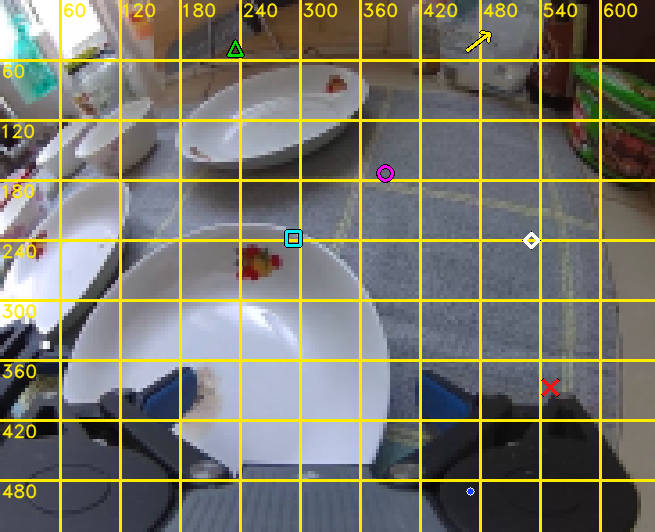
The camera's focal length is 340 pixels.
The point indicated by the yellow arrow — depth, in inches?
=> 9.7 in
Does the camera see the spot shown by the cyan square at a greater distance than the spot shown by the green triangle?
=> no
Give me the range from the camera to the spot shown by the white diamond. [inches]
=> 7.3 in
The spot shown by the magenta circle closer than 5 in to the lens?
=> no
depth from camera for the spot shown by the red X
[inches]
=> 5.3 in
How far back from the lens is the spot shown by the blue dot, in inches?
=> 1.8 in
